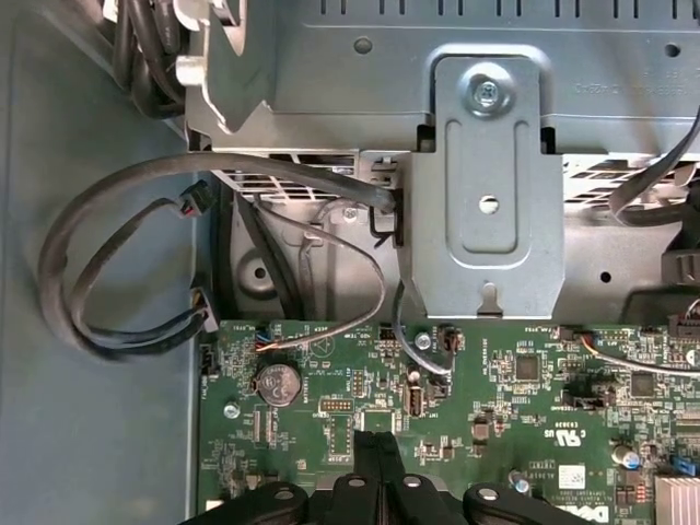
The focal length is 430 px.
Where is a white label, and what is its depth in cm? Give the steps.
Location: (572, 475)
Endpoints: (558, 477), (585, 477)
Size in the image = 585 - 558 = 27 px
Physical size ≈ 1.4 cm
Depth = focal length * physical size / size in the image = 430 * 1.4 / 27 = 22.3 cm
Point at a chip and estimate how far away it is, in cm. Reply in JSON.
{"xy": [526, 363], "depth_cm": 21.4}
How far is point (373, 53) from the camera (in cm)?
13.8
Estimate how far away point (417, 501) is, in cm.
9.8
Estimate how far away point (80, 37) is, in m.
0.122
